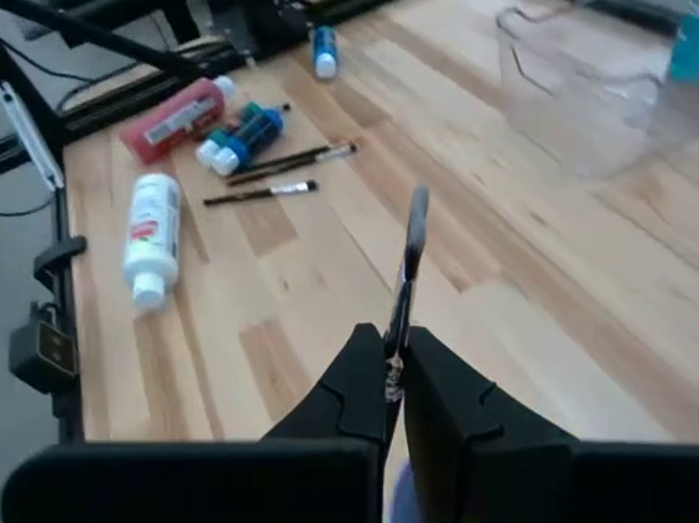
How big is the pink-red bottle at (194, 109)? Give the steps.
Physical size ≈ 16.3 cm
Opposite edges: (132, 151), (232, 85)
Apparent size = √((232 - 132)² + (151 - 85)²) = 120 px
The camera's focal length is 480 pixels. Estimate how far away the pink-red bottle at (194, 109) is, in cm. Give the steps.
Distance = focal length × physical size / apparent size = 480 × 16.3 / 120 = 65.2 cm
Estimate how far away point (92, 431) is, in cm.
38.1
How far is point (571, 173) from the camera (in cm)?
44.9
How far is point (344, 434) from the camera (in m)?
0.060
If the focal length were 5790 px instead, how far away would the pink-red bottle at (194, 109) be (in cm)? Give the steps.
Distance = focal length × physical size / apparent size = 5790 × 16.3 / 120 = 786.5 cm
